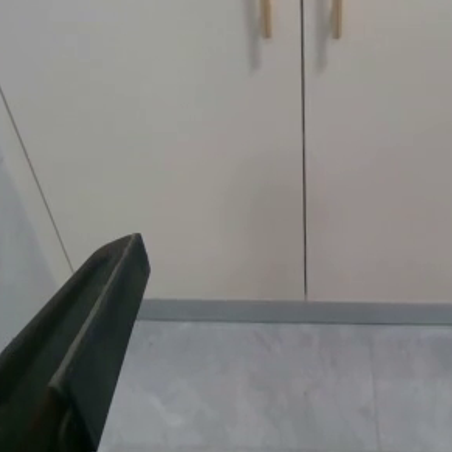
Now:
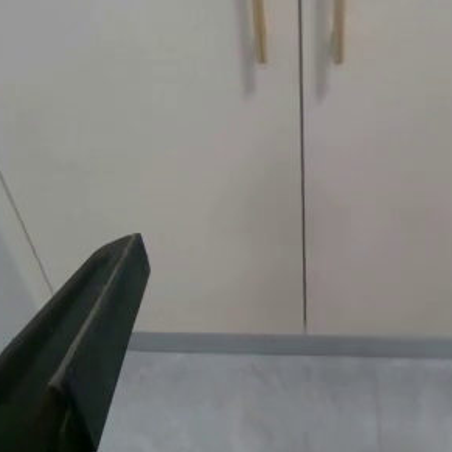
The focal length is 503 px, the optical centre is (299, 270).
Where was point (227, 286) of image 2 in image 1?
[232, 254]
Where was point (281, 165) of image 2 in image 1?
[284, 135]
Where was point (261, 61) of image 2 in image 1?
[266, 36]
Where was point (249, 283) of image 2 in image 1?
[253, 250]
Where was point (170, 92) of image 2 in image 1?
[182, 66]
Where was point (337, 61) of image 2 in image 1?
[336, 36]
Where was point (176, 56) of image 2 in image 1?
[188, 32]
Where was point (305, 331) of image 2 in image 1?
[306, 297]
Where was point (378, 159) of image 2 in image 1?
[373, 129]
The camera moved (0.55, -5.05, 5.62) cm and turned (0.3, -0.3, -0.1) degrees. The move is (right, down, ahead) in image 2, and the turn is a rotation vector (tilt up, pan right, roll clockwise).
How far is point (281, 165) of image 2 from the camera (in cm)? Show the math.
In image 1: (284, 135)
Lens distortion: small
Without the rotation = (284, 135) rotated by (-0.3, 0.3, 0.1) degrees = (287, 138)
Parallax in y = 138 − 165 = -27 px
Pixels from centre = 138 − 270 = -132 px
Depth = (focal length × move down − pixels from centre × move ahead) / parallax = (503 × (-5.05) − (-132) × 5.62) / (-27) = (-2540.15 − (-741.84)) / (-27) = -1798.31 / (-27) = 66.6 cm
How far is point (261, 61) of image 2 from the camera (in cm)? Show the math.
In image 1: (266, 36)
Lens distortion: small
Without the rotation = (266, 36) rotated by (-0.3, 0.3, 0.1) degrees = (269, 39)
Parallax in y = 39 − 61 = -22 px
Pixels from centre = 39 − 270 = -231 px
Depth = (focal length × move down − pixels from centre × move ahead) / parallax = (503 × (-5.05) − (-231) × 5.62) / (-22) = (-2540.15 − (-1298.22)) / (-22) = -1241.93 / (-22) = 56.5 cm
